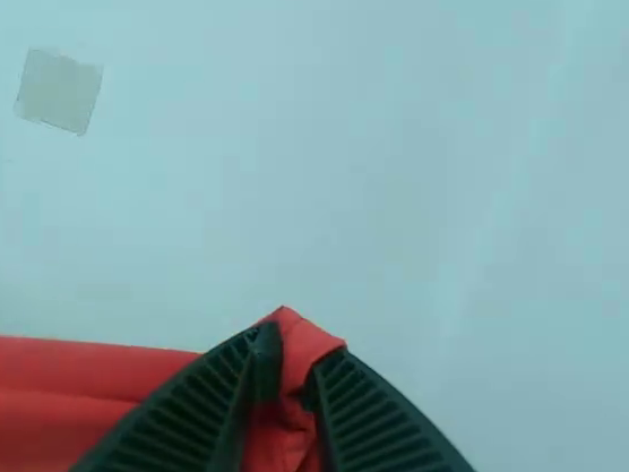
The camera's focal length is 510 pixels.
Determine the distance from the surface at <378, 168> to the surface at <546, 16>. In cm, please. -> 21.4 centimeters
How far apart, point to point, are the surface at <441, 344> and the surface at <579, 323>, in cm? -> 14.1 centimeters
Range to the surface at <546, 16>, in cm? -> 48.6 centimeters
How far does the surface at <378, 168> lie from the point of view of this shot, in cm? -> 49.1 centimeters
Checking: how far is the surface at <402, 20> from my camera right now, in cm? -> 48.1 centimeters
